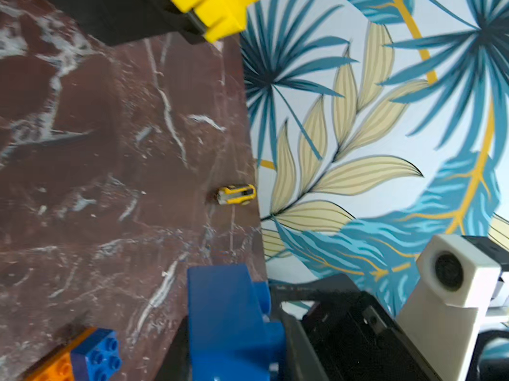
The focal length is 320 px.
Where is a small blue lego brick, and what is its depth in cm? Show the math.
Position in the image: (96, 358)
Opposite edges: (81, 343), (109, 376)
Apparent span = sqrt((109 - 81)**2 + (376 - 343)**2) = 43 px
Actual span ~ 3.5 cm
Distance = focal length * actual span / apparent span = 320 * 3.5 / 43 = 26.0 cm
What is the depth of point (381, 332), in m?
0.217
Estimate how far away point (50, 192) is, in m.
0.273
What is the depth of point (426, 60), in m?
0.620
